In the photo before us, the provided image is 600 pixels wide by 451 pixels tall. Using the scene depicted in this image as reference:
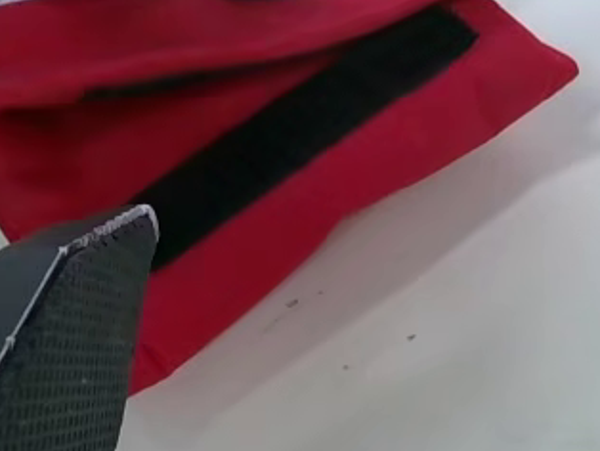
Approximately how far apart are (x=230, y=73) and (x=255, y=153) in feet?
0.099

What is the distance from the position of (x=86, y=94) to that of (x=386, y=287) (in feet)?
0.350

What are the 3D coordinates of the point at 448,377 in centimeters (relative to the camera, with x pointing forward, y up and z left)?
(20.2, -4.1, -4.0)

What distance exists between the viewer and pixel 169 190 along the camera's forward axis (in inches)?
8.21

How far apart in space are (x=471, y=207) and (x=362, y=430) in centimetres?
8.6

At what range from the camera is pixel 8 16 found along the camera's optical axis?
9.91 inches

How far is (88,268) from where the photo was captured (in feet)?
0.260

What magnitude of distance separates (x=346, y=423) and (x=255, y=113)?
0.091 meters

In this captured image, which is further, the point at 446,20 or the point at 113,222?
the point at 446,20

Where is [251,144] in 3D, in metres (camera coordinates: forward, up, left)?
(0.215, 0.024, 0.014)

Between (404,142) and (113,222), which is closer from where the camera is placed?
(113,222)

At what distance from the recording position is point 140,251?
97 millimetres

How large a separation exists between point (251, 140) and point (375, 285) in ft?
0.189

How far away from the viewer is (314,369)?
0.209 m

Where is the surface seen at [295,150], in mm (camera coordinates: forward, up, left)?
(214, 22, 1)

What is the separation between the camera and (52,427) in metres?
0.071

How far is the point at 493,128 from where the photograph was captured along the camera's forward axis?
237mm

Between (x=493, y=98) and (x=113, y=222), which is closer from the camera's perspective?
(x=113, y=222)

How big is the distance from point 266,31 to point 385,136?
48 millimetres

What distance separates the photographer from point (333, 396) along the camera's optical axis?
0.203 metres

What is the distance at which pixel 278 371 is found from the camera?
8.28 inches
